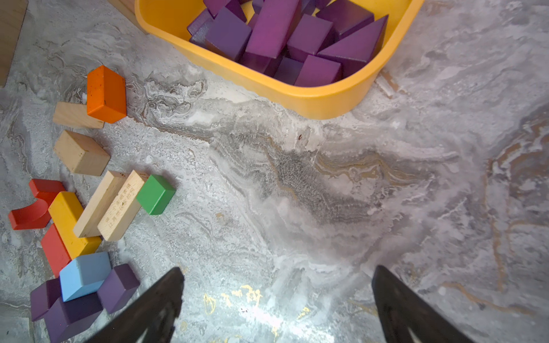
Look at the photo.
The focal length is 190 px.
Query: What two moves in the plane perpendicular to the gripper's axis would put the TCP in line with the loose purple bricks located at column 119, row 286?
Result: The alignment correction needed for the loose purple bricks located at column 119, row 286 in the end effector's frame is 15.9 centimetres to the left and 10.0 centimetres down.
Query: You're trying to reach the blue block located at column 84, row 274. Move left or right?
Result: Going by the photo, left.
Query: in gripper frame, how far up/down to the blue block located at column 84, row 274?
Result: The up/down offset of the blue block located at column 84, row 274 from the tool axis, in the end effector's frame, is 9.2 centimetres down.
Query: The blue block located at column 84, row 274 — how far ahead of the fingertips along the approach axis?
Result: Looks like 6.7 centimetres.
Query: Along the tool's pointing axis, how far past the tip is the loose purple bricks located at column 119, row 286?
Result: Something like 6.1 centimetres.
